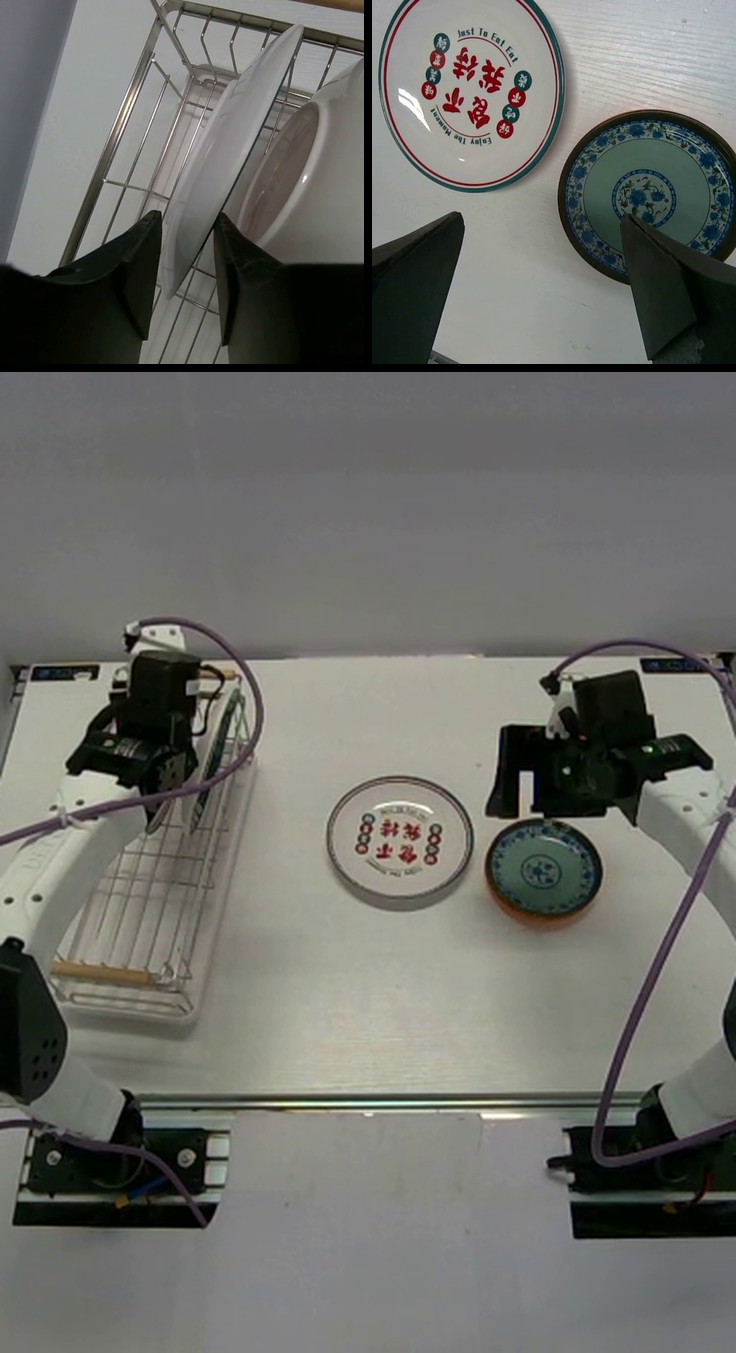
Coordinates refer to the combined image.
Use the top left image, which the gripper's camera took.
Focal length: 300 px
**How far is the deeper white dish seen at column 363, row 159 from where the picture was taken? Answer in metres. Leave out the unit.**
0.123

**By how much does the camera's distance to the point at column 337, row 57 exceed its distance to the white plate seen at column 237, row 144? Answer in metres. Leave out the unit.**
0.194

**Quick one: the point at column 136, row 249 nearer the lens than the point at column 204, row 317?**
yes

**Find the depth of the point at column 240, row 60. Answer in metres. Leave out the unit.**
0.358

**How far from the camera would you say the point at column 139, row 119 is? Answer in metres. Leave out the unit.**
0.388

**How far into the scene is the point at column 63, row 131, counting from the camera? Answer in metres. Leave out the unit.**
0.420

**If you measured straight from the white plate seen at column 237, row 144 to the deeper white dish seen at column 363, row 159 with a ruler, what would you get? Answer in metres. Leave out the unit.**
0.055

**Tell me how far it is between the point at column 204, row 317 and the point at column 63, row 131. Answer in metres. Leave out the unit.**
0.306

